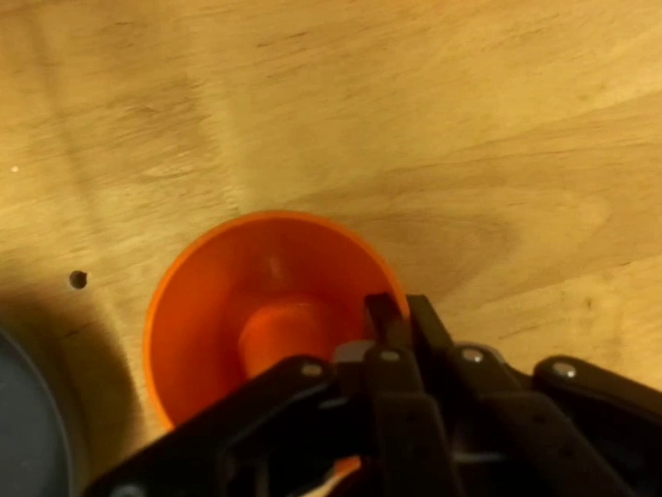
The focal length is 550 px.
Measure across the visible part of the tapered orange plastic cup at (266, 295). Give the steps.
Actual size ≈ 7.3 cm
Opposite edges: (144, 349), (373, 250)
Size in the image = √((373 − 144)² + (349 − 250)²) = 249 px
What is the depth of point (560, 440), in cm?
9.1
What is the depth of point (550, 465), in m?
0.085
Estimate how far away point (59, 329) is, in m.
0.283
